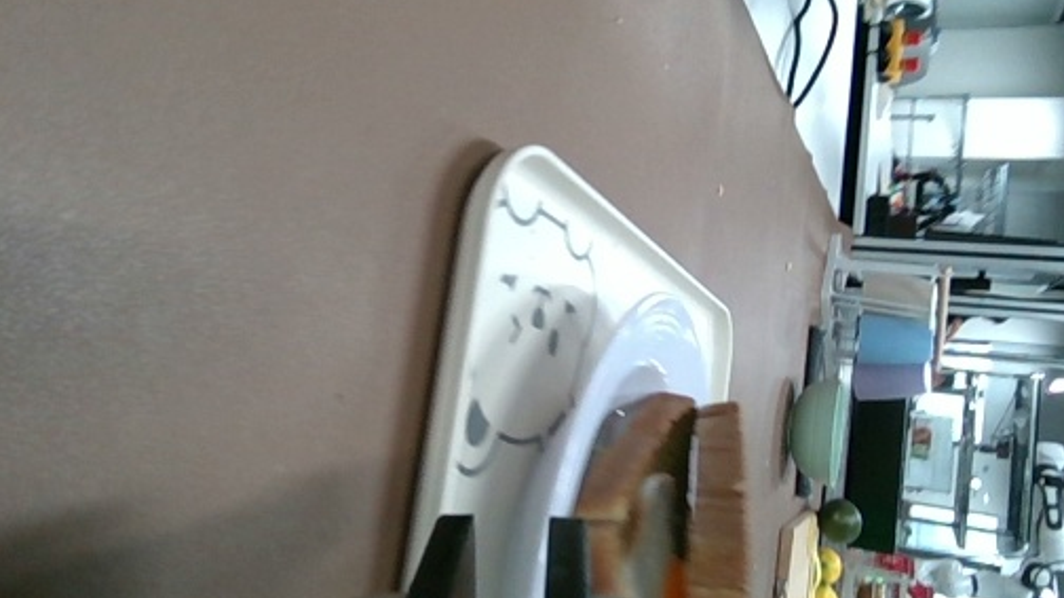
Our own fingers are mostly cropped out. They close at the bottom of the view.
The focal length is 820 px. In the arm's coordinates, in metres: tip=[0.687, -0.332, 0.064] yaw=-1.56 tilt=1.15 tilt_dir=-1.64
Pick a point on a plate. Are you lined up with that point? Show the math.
Plate: pixel (653, 353)
Going straight down, the gripper lands at: (266, 535)
Error right in the picture: about 0.224 m
Error up in the picture: about -0.007 m (measured in the arm's xy plane; from this camera angle, the point appears above the landing spot)
Picture right, in the arm's axes = (cos(yaw), sin(yaw)) = (cos(-1.56), sin(-1.56)) = (0.011, -1.000)
Picture up, in the arm's axes = (-sin(yaw), cos(yaw)) = (1.000, 0.011)
Move = error right * picture right + error up * picture up = 0.224 * (0.011, -1.000) + (-0.007) * (1.000, 0.011) = (-0.005, -0.224) m
Target = tip + move = (0.687, -0.332) + (-0.005, -0.224) = (0.682, -0.556) m
Distance to move = sqrt((-0.005)^2 + (-0.224)^2) = 0.224 m
Lined up (within 0.02 m)? 0.224 >= 0.02, so no
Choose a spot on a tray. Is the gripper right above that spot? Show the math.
Tray: pixel (554, 265)
Going straight down, the gripper lands at: (266, 535)
Error right in the picture: about 0.154 m
Error up in the picture: about 0.043 m
Picture right, in the arm's axes = (cos(yaw), sin(yaw)) = (cos(-1.56), sin(-1.56)) = (0.011, -1.000)
Picture up, in the arm's axes = (-sin(yaw), cos(yaw)) = (1.000, 0.011)
Move = error right * picture right + error up * picture up = 0.154 * (0.011, -1.000) + 0.043 * (1.000, 0.011) = (0.045, -0.154) m
Target = tip + move = (0.687, -0.332) + (0.045, -0.154) = (0.732, -0.486) m
Distance to move = sqrt(0.045^2 + (-0.154)^2) = 0.160 m
Lined up (within 0.02 m)? 0.160 >= 0.02, so no
